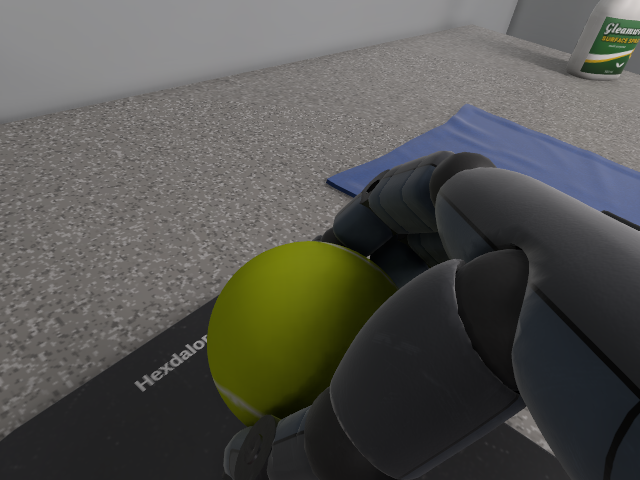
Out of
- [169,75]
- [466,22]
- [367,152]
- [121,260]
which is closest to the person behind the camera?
[121,260]

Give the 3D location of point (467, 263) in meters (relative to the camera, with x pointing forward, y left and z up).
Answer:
(0.079, -0.026, -0.004)

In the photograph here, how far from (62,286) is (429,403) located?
261 millimetres

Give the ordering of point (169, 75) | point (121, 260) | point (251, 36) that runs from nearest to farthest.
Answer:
point (121, 260) < point (169, 75) < point (251, 36)

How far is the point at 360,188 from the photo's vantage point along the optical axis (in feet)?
1.284

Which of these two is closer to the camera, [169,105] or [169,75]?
[169,105]

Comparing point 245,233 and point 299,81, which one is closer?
point 245,233

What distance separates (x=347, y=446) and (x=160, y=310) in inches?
8.17

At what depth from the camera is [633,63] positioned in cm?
106.1

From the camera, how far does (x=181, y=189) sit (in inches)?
14.30

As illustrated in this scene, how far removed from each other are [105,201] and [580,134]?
558 mm

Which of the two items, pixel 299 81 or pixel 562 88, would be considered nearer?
pixel 299 81

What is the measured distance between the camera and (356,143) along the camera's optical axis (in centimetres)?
47.0

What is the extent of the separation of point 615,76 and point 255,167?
728 mm

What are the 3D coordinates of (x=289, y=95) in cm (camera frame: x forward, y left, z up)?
(54.9, 3.7, 17.6)

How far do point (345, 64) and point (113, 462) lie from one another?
0.617 meters

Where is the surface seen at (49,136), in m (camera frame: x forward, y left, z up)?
(0.400, 0.241, 0.092)

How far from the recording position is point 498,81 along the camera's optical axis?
70.7 cm

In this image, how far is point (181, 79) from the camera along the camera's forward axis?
0.529 metres

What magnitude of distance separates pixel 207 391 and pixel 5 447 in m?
0.079

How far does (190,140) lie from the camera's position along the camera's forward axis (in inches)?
16.87

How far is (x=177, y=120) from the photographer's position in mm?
457

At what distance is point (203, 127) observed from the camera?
0.453m
